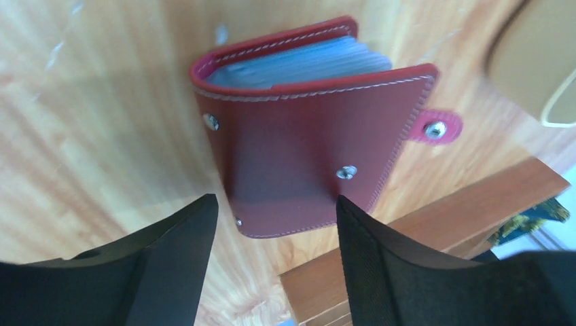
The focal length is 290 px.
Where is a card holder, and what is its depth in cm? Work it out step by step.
Position in the image: (306, 137)
Edge pixels: (214, 155), (432, 88)
Size in the image = sqrt((432 - 214)^2 + (155 - 88)^2) = 228 px
Real size ≈ 7.9 cm
Distance from the camera = focal length * real size / size in the image = 290 * 7.9 / 228 = 10.0 cm
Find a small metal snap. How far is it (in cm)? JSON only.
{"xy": [348, 170], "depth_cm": 12.2}
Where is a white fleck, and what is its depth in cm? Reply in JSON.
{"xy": [221, 30], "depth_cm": 9.8}
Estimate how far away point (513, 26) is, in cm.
14.9
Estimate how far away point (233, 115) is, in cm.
9.1
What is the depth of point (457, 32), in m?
0.146
